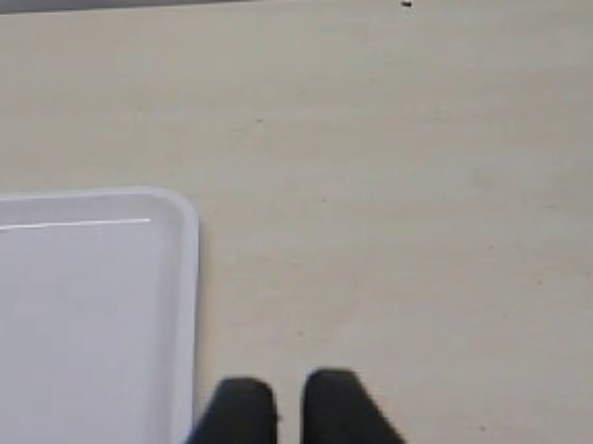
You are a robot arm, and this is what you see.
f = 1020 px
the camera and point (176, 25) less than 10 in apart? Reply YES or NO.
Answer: NO
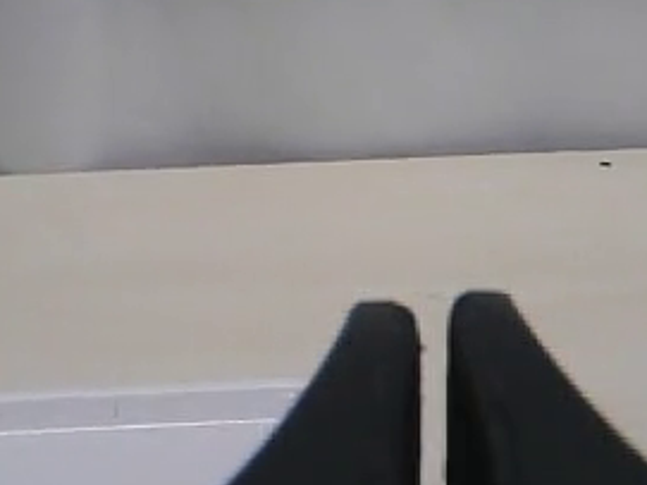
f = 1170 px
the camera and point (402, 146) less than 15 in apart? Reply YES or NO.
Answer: NO
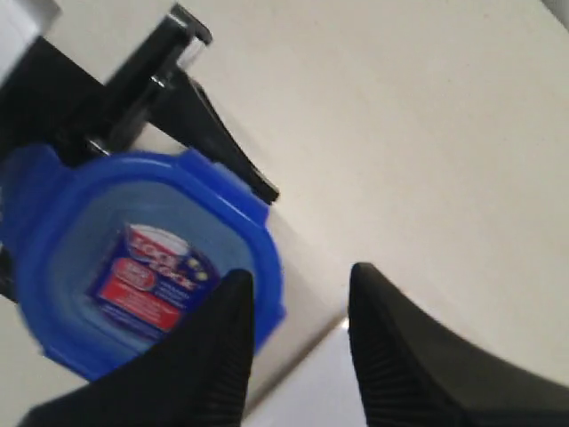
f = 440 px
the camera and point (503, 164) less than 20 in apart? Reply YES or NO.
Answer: YES
